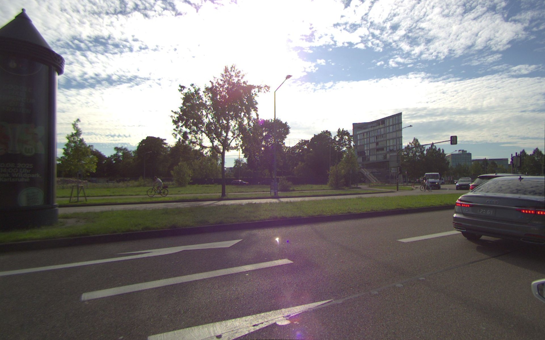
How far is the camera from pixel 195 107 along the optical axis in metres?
22.1

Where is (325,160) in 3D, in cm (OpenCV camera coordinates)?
(1425, -310, 7779)

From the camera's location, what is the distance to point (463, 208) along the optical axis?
18.7 ft

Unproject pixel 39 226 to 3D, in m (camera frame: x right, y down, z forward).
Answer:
(-5.60, 1.25, 6.66)

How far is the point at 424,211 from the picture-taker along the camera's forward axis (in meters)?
10.8

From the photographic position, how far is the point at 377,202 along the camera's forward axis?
37.4 ft

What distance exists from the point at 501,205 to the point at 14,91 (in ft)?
35.2

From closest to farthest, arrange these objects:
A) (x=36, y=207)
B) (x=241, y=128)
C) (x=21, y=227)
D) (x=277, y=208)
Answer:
(x=21, y=227)
(x=36, y=207)
(x=277, y=208)
(x=241, y=128)

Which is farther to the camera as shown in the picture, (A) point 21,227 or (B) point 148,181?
(B) point 148,181

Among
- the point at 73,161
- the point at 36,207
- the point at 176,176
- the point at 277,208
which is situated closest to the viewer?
the point at 36,207

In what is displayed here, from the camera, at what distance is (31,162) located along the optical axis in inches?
270

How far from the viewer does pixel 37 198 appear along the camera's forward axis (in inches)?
272

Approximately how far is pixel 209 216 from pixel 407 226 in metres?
5.50

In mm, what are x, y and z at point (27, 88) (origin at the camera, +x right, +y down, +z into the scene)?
(-6004, -1953, 6805)

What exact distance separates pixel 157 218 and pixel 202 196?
14577mm

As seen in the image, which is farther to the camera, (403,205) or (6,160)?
(403,205)

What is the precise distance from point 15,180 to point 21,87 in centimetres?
213

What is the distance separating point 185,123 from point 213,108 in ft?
9.14

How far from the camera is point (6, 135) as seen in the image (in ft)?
21.4

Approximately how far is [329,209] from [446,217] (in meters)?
4.05

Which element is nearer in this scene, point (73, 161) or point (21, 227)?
point (21, 227)

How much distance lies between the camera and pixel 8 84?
6.56 metres

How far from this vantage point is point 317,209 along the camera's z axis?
941 cm
